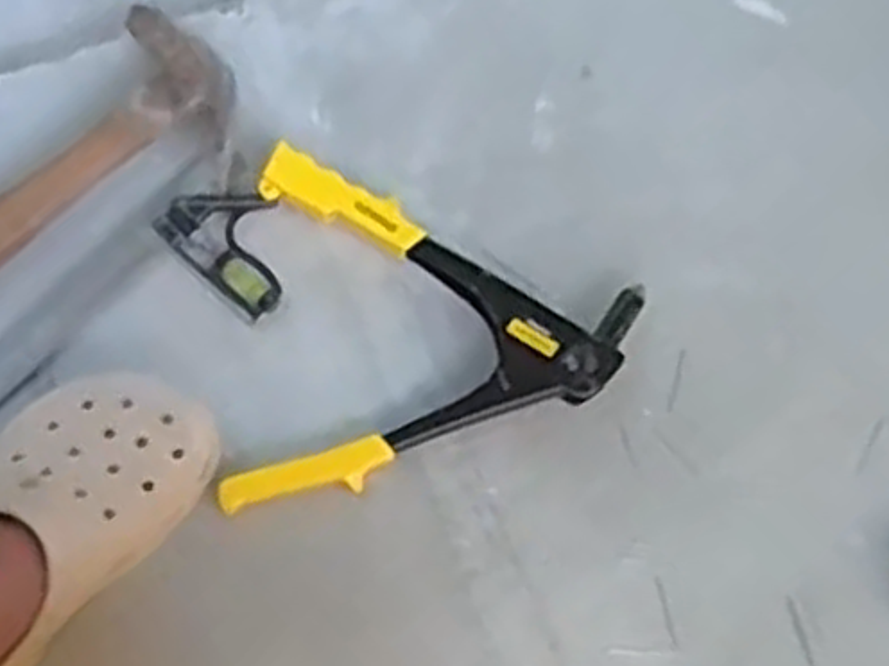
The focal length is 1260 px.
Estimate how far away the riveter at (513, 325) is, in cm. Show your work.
Edge pixels: (216, 502), (642, 296)
Physical size ~ 29.1 cm
Apparent size = sqrt((642 - 216)**2 + (502 - 296)**2) = 473 px
Distance from the camera = focal length * physical size / apparent size = 1260 * 29.1 / 473 = 77.5 cm
